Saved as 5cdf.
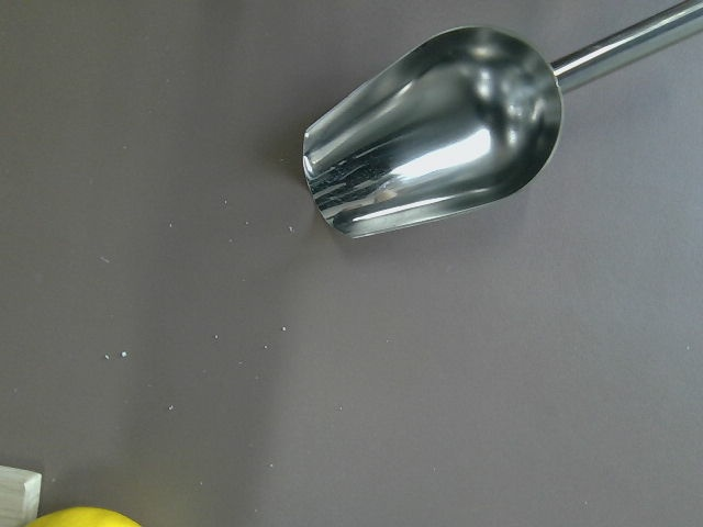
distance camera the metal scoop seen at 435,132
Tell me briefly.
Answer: Estimated at 288 mm.
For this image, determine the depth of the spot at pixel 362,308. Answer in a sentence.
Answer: That's 320 mm.
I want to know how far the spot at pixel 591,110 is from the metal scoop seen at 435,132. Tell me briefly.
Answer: Close to 107 mm.
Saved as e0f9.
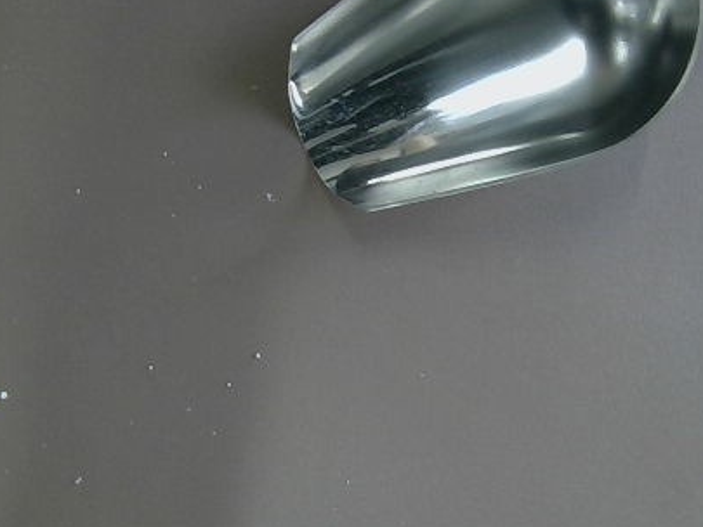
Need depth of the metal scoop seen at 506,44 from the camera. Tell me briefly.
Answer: Roughly 285 mm.
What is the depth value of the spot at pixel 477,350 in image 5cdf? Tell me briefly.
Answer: 319 mm from the camera.
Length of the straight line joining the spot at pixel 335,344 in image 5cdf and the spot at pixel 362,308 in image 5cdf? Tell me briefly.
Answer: Somewhere around 29 mm.
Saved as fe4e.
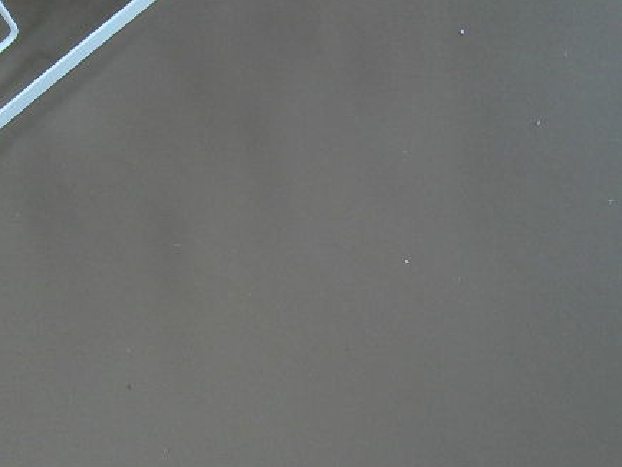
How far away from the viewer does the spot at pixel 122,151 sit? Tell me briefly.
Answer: Roughly 367 mm.
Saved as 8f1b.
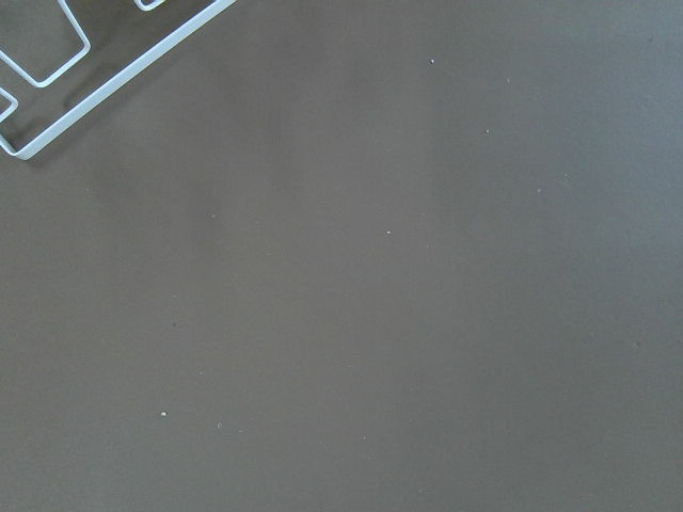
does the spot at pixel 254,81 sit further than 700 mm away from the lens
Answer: No.
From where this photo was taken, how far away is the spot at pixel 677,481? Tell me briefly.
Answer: Roughly 390 mm from the viewpoint.
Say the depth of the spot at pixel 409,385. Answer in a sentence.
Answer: It's about 365 mm away.
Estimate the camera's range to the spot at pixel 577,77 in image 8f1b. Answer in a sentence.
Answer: The spot at pixel 577,77 in image 8f1b sits about 386 mm away.
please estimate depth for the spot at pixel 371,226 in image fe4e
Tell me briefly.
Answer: 372 mm from the camera.
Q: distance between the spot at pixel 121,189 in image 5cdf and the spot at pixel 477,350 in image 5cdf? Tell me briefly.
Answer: Straight line: 246 mm.
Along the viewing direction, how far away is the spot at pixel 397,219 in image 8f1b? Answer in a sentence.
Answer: The spot at pixel 397,219 in image 8f1b sits about 367 mm away.
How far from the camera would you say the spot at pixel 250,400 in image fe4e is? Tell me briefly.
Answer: Looks like 358 mm.
